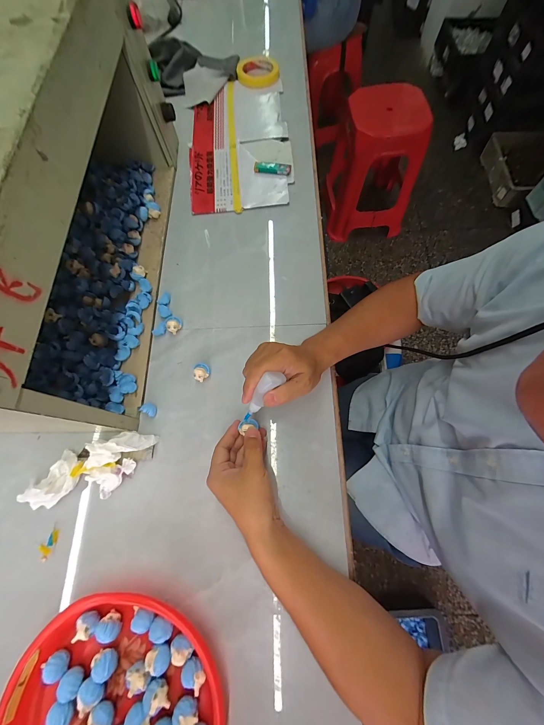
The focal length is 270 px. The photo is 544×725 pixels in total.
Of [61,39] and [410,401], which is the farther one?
[410,401]

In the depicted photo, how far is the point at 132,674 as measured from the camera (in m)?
0.32

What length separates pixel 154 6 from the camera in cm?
73.2

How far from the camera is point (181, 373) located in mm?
466

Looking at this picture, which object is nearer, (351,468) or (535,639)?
(535,639)

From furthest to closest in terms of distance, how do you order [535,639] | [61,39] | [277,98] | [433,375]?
[277,98] > [433,375] > [61,39] > [535,639]

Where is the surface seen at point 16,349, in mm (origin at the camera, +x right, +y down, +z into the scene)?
(-227, -12, 243)

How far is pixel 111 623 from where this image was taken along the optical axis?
0.34m

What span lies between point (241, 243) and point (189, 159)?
0.854 feet

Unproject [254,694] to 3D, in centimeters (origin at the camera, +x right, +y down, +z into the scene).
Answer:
(-2.1, 41.0, 33.8)

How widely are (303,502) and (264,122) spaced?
86.5 cm

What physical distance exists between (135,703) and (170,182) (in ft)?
2.70

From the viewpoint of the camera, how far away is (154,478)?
41.4 centimetres

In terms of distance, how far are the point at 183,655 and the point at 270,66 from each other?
114.2cm

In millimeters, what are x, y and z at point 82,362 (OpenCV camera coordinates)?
(-305, 0, 441)

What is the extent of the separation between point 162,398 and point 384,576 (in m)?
1.01

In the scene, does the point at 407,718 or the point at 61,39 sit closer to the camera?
the point at 407,718

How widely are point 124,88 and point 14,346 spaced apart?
51.3cm

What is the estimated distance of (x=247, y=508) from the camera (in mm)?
322

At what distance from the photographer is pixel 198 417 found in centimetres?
43.8

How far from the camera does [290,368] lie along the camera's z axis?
0.36 metres

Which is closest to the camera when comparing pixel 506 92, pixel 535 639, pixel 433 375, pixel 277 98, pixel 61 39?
pixel 535 639

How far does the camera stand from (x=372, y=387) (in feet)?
1.94
